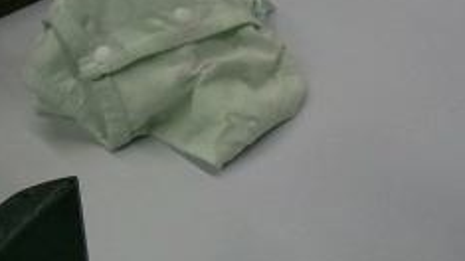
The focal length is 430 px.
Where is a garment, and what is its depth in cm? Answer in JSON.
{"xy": [163, 52], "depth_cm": 21.3}
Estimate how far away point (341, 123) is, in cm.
21.5
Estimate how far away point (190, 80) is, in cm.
21.2
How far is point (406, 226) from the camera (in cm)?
16.5
